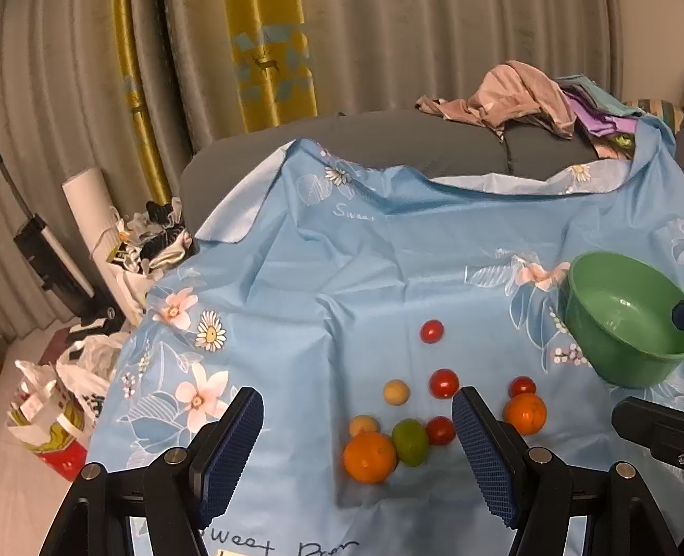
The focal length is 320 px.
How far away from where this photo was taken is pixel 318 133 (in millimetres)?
646

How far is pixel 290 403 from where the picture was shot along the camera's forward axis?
1.045ft

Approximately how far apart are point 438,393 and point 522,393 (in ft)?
0.276

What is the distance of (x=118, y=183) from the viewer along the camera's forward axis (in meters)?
0.980

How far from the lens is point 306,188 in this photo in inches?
24.76

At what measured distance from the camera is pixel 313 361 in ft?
1.106

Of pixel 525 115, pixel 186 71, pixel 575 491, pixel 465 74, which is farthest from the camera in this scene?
pixel 465 74

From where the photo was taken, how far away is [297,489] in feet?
0.777

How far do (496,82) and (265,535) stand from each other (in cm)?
91.2

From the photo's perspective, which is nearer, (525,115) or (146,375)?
(146,375)

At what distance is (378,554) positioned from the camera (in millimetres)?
167

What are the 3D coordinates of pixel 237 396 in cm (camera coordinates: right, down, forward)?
(-3.6, 4.0, 10.1)

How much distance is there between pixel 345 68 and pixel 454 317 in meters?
0.904

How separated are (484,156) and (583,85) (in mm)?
373

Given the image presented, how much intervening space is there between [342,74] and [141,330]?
94.3cm

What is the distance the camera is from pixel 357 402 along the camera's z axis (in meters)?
0.311

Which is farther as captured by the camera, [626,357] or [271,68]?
[271,68]

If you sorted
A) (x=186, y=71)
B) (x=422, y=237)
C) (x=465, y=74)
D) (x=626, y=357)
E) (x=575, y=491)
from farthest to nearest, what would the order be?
(x=465, y=74)
(x=186, y=71)
(x=422, y=237)
(x=626, y=357)
(x=575, y=491)

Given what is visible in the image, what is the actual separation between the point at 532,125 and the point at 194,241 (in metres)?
0.855

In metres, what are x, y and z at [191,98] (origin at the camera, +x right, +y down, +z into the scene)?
(-0.484, -0.585, 0.834)

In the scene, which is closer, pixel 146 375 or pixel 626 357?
pixel 626 357

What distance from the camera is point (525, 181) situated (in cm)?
59.5

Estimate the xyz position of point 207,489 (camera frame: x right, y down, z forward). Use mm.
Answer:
(-34, 50, 61)
